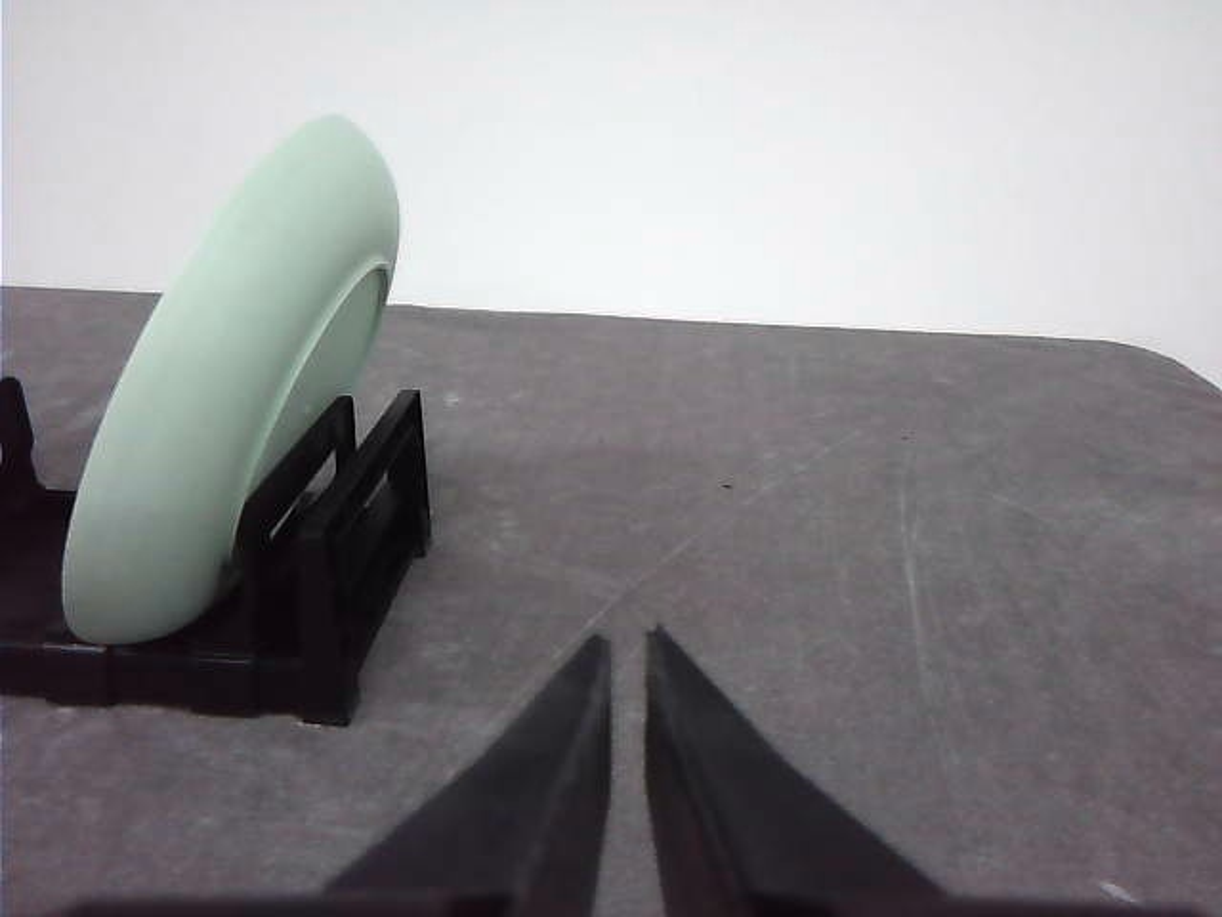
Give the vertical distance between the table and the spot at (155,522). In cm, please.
9.5 cm
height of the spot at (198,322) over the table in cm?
14.7 cm
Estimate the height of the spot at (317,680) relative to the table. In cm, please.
1.7 cm
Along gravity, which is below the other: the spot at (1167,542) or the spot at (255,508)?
The spot at (1167,542)
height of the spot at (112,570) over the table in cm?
8.0 cm
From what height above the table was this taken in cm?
22.4 cm
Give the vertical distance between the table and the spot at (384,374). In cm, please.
0.0 cm
